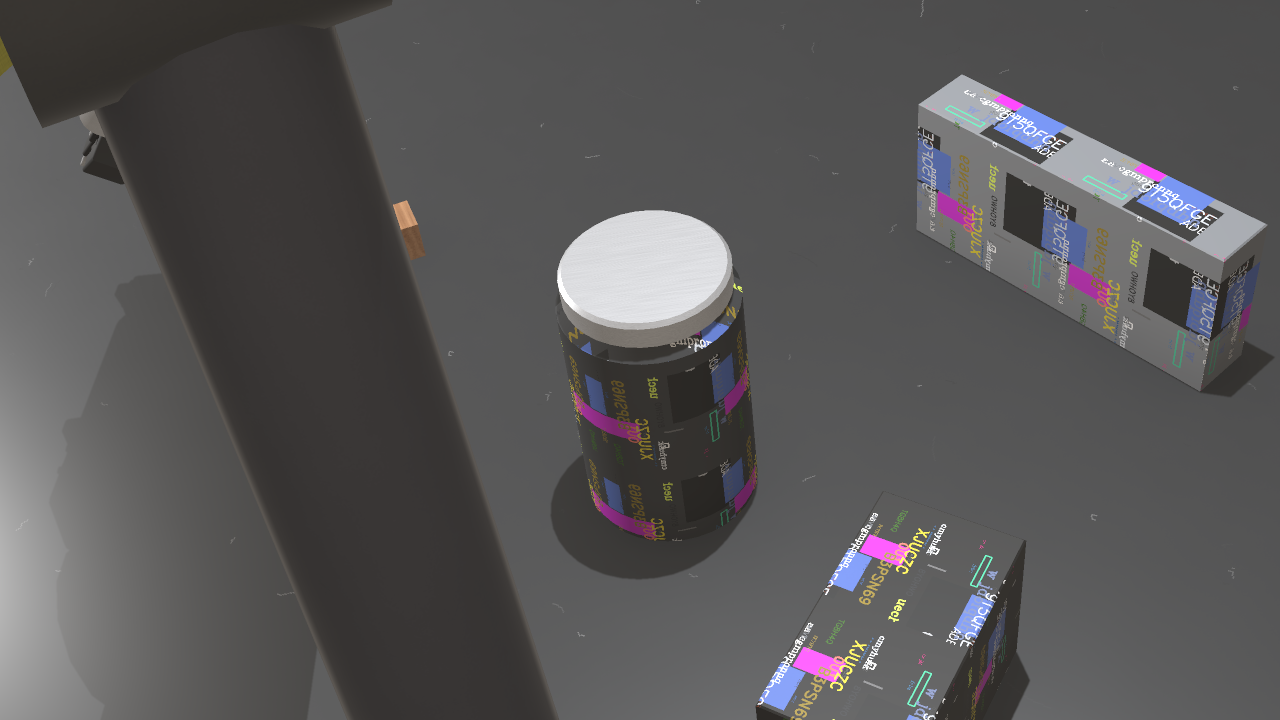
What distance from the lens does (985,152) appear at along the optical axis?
2.926ft

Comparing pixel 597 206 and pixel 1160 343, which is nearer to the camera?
pixel 1160 343

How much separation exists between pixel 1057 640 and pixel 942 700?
13.1 cm

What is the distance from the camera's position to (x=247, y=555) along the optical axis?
2.811 ft

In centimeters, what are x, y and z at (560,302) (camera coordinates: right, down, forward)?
(-3.6, -2.6, 77.0)

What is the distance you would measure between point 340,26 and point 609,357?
1.765 ft

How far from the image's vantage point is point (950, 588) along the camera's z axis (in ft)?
2.292

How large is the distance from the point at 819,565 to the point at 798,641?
13.0 centimetres

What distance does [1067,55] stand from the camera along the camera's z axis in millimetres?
1077

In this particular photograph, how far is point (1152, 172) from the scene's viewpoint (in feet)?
2.798

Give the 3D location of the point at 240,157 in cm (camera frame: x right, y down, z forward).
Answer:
(-9.4, -4.8, 40.0)

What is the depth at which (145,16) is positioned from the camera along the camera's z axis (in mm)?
371

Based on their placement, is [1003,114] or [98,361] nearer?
[1003,114]

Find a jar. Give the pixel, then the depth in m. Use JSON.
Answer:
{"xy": [659, 373], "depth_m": 0.745}

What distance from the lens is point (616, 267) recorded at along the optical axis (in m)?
0.757

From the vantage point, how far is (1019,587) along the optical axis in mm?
730

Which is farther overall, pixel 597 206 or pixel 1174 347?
pixel 597 206

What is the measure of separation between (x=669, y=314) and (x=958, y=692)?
198 mm
